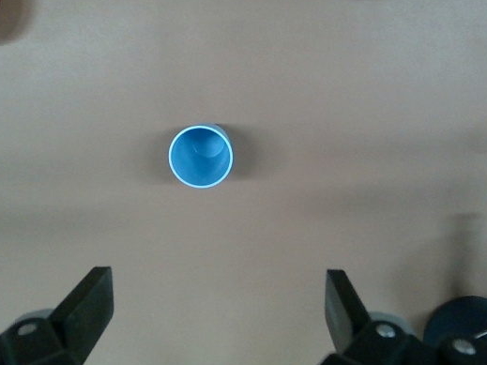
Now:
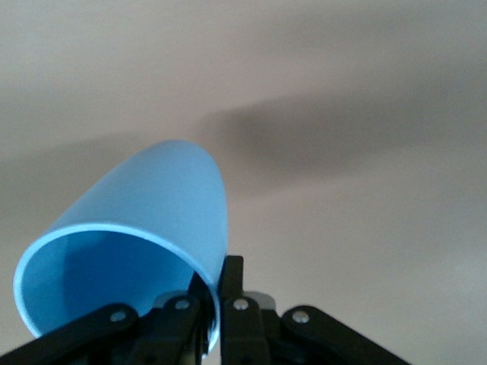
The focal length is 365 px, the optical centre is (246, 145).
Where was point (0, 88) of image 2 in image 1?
[19, 94]
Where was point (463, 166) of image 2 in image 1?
[286, 185]
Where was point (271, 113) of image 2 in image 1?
[169, 132]
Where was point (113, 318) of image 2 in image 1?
on the gripper
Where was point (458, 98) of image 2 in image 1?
[279, 140]
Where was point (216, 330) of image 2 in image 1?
moved
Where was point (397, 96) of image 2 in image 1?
[243, 133]
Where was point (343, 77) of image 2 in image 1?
[211, 117]
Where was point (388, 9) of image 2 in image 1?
[237, 84]
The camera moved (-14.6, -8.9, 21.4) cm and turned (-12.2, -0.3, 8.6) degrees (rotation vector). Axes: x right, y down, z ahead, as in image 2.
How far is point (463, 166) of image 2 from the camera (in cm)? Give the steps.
Same point in image 1: (286, 185)
Lens distortion: small
Without the rotation = (286, 185) rotated by (12.2, 0.3, -8.6) degrees = (288, 101)
Disparity in x = 288 - 463 = -175 px
Pixels from centre = 288 - 246 = 42 px
Depth = (focal length * move right - pixels from centre * move ahead) / disparity = (365 * (-14.6) - 42 * 21.4) / (-175) = (-5329 - 898.8) / (-175) = -6227.8 / (-175) = 35.6 cm
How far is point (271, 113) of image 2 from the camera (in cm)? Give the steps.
Same point in image 1: (169, 132)
Lens distortion: small
Without the rotation = (169, 132) rotated by (12.2, 0.3, -8.6) degrees = (162, 65)
Disparity in x = 162 - 271 = -109 px
Pixels from centre = 162 - 246 = -84 px
Depth = (focal length * move right - pixels from centre * move ahead) / disparity = (365 * (-14.6) - (-84) * 21.4) / (-109) = (-5329 - (-1797.6)) / (-109) = -3531.4 / (-109) = 32.4 cm
